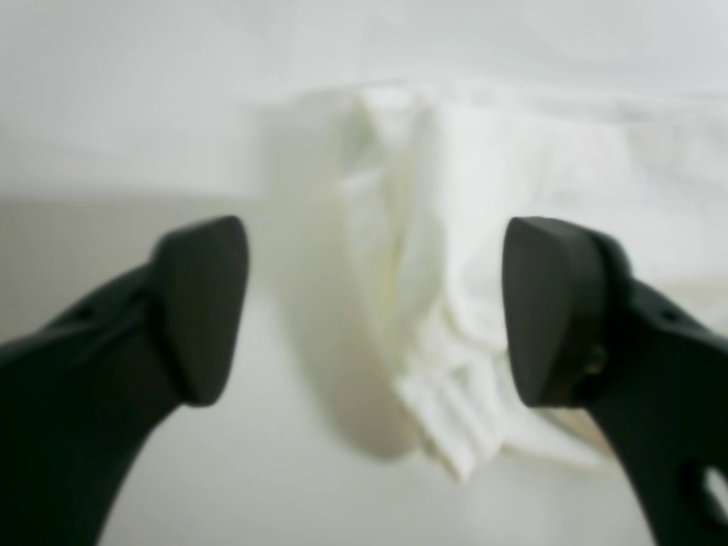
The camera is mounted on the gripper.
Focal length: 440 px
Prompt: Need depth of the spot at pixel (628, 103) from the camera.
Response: approx. 0.175 m

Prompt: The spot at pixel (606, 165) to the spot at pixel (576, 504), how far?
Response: approx. 0.145 m

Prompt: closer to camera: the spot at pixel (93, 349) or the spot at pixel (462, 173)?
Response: the spot at pixel (93, 349)

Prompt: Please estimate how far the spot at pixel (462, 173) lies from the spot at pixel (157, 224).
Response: approx. 0.115 m

